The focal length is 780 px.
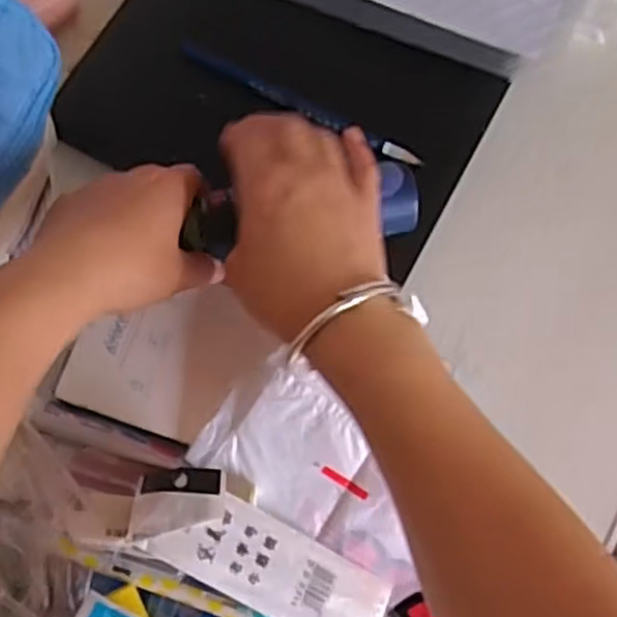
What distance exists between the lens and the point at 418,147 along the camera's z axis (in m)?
0.515

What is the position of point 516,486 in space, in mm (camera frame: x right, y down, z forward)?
(76, 66, 293)

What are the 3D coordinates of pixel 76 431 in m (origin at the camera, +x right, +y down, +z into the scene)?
(-0.135, 0.071, 0.444)

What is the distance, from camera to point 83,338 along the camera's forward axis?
46.0 cm

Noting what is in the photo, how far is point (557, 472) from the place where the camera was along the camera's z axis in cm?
47.9

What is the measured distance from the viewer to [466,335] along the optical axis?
19.72 inches

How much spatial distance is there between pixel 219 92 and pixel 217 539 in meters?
0.284

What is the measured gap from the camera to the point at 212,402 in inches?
17.71

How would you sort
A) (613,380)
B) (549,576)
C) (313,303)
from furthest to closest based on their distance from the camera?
(613,380)
(313,303)
(549,576)

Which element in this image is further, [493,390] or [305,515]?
[493,390]

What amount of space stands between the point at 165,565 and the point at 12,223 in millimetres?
204

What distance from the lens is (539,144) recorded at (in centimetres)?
55.9

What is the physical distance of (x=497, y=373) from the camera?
49.7cm

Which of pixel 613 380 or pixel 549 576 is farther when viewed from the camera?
pixel 613 380

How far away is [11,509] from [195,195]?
0.195 meters

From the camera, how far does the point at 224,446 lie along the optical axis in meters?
0.441

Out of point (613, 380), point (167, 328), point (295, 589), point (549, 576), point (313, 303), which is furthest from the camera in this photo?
point (613, 380)

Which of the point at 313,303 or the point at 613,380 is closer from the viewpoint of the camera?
the point at 313,303

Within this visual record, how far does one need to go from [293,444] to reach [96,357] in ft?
0.419

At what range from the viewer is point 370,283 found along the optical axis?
36.5 centimetres

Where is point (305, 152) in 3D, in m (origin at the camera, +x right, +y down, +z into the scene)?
(-0.002, -0.078, 0.403)

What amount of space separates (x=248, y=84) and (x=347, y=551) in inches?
11.71

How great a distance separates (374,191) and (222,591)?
22.8 cm
